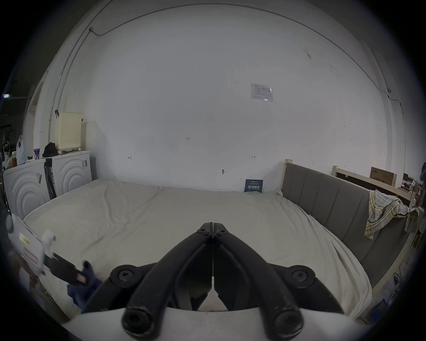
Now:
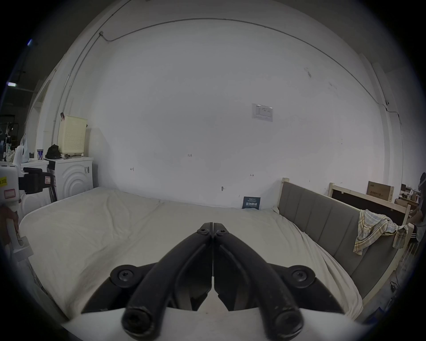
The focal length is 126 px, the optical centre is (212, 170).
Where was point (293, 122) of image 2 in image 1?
[294, 102]
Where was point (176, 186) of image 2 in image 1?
[175, 171]
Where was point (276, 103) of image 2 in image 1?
[275, 82]
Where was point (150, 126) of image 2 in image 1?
[145, 112]
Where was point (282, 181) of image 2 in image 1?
[285, 163]
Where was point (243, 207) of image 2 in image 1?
[246, 190]
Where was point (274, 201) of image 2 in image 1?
[277, 184]
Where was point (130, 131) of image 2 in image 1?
[125, 119]
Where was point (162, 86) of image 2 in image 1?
[156, 72]
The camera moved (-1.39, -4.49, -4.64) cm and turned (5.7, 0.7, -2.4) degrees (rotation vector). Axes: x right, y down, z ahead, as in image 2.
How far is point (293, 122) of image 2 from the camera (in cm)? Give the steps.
Match in image 1: (294, 102)
Lens distortion: too large to triangulate
Depth ≈ 112.5 cm
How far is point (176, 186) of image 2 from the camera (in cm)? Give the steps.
Match in image 1: (175, 171)
Lens distortion: small
With the camera's turn undone = (175, 171) rotated by (-5.7, -0.7, 2.4) degrees = (173, 182)
Shift in y = 182 − 186 = -4 px, too small to triangulate
Depth ≈ 120.2 cm
